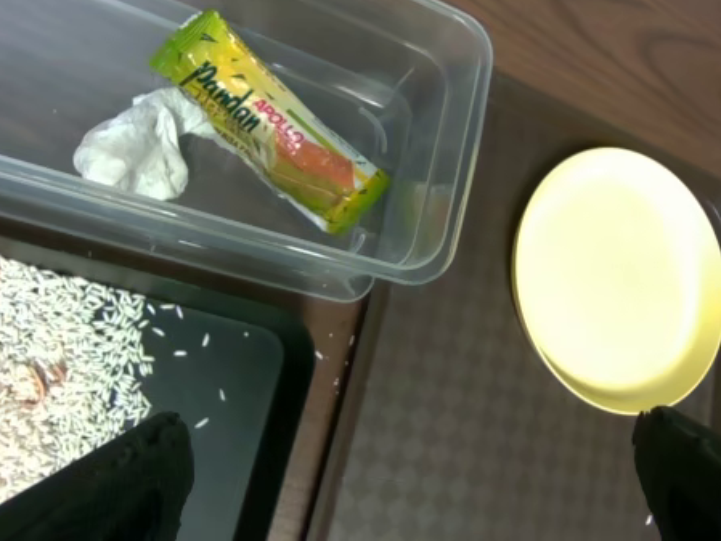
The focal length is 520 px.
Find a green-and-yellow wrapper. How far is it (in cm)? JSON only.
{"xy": [304, 161], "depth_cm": 29.6}
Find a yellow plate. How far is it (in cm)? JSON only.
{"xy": [619, 260], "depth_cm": 38.7}
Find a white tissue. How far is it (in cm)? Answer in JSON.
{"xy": [126, 154], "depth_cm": 24.4}
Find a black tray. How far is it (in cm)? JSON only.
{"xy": [254, 363], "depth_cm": 28.7}
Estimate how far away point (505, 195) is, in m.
0.362
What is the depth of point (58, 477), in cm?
6.7
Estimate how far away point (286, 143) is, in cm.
29.3
